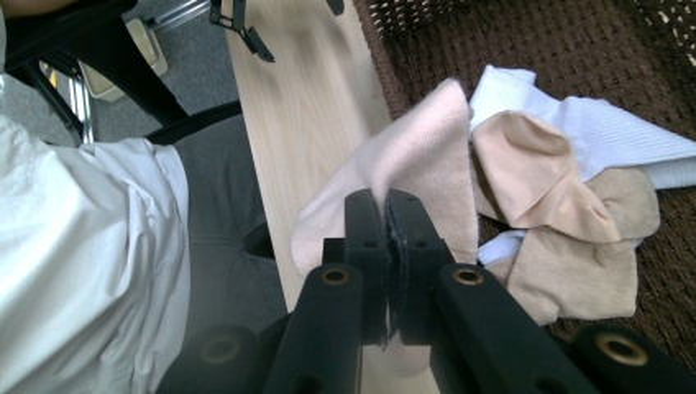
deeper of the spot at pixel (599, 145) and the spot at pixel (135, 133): spot at pixel (135, 133)
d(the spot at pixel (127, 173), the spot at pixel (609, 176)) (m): 0.504
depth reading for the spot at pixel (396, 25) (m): 0.367
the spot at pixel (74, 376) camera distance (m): 0.383
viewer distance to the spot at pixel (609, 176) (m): 0.283
